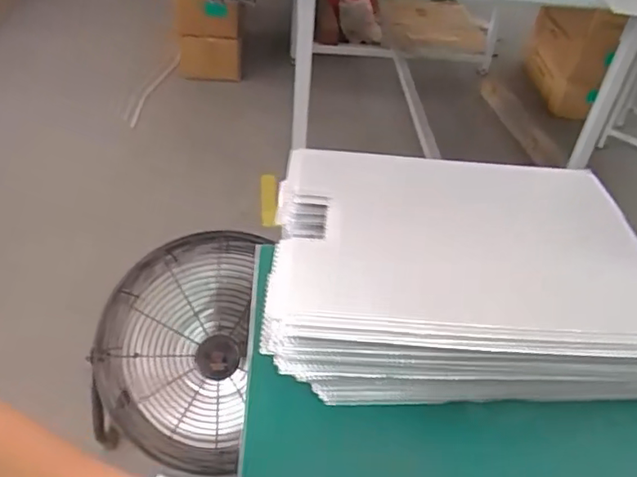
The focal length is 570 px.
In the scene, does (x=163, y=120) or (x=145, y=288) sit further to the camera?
(x=163, y=120)

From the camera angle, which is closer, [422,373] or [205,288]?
[422,373]

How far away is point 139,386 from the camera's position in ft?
3.454

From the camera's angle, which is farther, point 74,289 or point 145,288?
point 74,289

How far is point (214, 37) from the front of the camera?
7.444 ft

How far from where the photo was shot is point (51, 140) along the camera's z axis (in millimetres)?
1968

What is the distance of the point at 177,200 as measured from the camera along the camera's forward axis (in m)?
1.962

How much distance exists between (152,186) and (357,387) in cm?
162.8

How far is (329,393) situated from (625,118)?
87.18 inches

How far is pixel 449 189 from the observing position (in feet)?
1.994

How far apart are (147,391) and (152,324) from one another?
0.409ft

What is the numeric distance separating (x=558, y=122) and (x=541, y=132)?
86mm

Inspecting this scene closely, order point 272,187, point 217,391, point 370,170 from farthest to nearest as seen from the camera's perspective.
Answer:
point 272,187
point 217,391
point 370,170

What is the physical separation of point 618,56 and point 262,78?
1456mm

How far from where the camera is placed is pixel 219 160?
6.385 feet

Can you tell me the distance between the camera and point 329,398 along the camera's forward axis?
0.479 meters

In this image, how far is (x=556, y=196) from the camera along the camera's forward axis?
1.931ft

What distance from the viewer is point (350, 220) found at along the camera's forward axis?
628 mm

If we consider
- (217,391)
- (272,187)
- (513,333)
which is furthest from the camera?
(272,187)

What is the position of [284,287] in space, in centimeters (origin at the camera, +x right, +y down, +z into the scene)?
(-3.2, 4.6, 53.6)

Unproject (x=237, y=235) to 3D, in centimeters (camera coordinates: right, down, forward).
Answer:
(-15.2, -0.5, 108.2)

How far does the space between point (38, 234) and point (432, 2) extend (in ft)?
6.547

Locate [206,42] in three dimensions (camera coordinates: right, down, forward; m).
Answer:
(-0.443, -0.777, 2.281)
